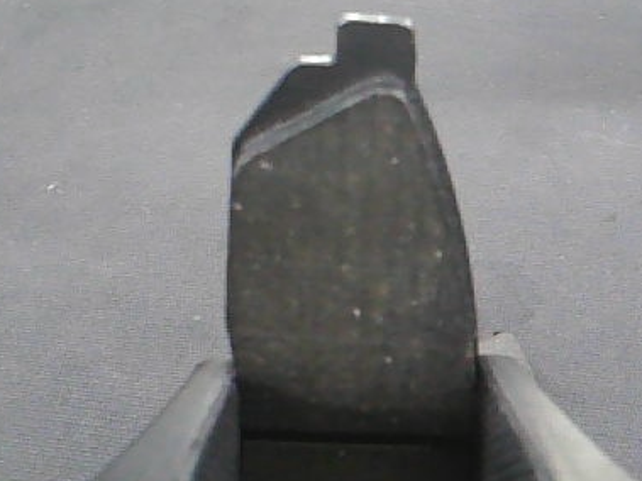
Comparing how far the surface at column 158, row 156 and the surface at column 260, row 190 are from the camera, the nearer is the surface at column 260, row 190.
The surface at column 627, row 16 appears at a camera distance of 28 in.
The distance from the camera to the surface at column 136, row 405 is 17 in.
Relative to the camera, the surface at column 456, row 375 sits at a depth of 5 in.
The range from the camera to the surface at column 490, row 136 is 23 in.
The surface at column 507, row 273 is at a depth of 19 in.
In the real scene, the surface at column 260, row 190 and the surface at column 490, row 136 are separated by 20 in, point to point.
